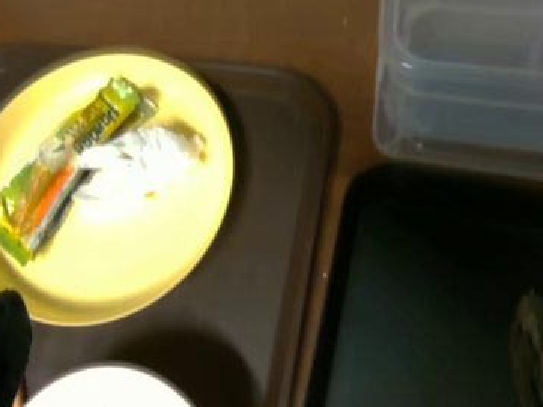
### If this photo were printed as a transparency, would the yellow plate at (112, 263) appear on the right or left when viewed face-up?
Left.

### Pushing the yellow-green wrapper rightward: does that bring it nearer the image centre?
Yes.

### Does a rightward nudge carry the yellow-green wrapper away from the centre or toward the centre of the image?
Toward the centre.

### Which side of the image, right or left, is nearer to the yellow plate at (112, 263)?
Left.

